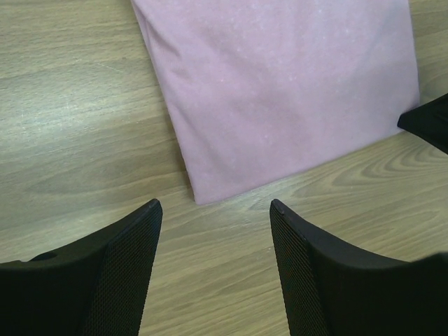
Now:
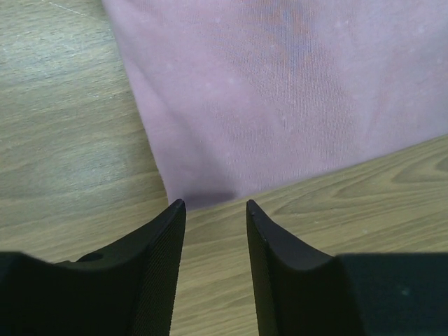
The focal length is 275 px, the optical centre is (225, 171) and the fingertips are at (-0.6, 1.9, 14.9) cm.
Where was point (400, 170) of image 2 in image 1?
[336, 176]
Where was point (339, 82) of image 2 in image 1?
[297, 111]
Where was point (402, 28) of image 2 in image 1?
[328, 79]
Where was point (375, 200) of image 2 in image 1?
[323, 199]
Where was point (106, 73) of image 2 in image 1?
[136, 107]
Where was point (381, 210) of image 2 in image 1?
[329, 207]
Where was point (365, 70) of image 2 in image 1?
[311, 104]
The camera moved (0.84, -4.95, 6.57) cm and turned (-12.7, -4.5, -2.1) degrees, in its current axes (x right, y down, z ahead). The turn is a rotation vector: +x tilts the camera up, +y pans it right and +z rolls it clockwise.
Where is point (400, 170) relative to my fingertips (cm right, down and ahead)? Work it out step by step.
Match in image 1: (336, 176)
Lens distortion: small
Without the rotation = (336, 176) rotated by (12.7, 4.5, 2.1) degrees = (365, 118)
Parallax in y = 118 - 170 = -52 px
Pixels from centre = 118 - 171 = -53 px
Depth = (focal length * move down - pixels from centre * move ahead) / parallax = (275 * (-4.95) - (-53) * 6.57) / (-52) = (-1361.25 - (-348.21)) / (-52) = -1013.04 / (-52) = 19.5 cm
Right of the camera = (x - centre x) * depth / focal length = (400 - 225) * 19.5 / 275 = 12.4 cm
Down from the camera = (y - centre y) * depth / focal length = (170 - 171) * 19.5 / 275 = -0.1 cm
From the fingertips = (right, down, depth) - fingertips = (12.4, -0.1, 19.5) - (-0.6, 1.9, 14.9) = (13.0, -2.0, 4.6) cm
Is that point where the fingertips would close? no
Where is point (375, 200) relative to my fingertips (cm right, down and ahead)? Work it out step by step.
Match in image 1: (323, 199)
Lens distortion: small
Without the rotation = (323, 199) rotated by (12.7, 4.5, 2.1) degrees = (348, 142)
Parallax in y = 142 - 200 = -58 px
Pixels from centre = 142 - 171 = -29 px
Depth = (focal length * move down - pixels from centre * move ahead) / parallax = (275 * (-4.95) - (-29) * 6.57) / (-58) = (-1361.25 - (-190.53)) / (-58) = -1170.72 / (-58) = 20.2 cm
Right of the camera = (x - centre x) * depth / focal length = (375 - 225) * 20.2 / 275 = 11.0 cm
Down from the camera = (y - centre y) * depth / focal length = (200 - 171) * 20.2 / 275 = 2.1 cm
From the fingertips = (right, down, depth) - fingertips = (11.0, 2.1, 20.2) - (-0.6, 1.9, 14.9) = (11.6, 0.2, 5.3) cm
Is that point where the fingertips would close? no
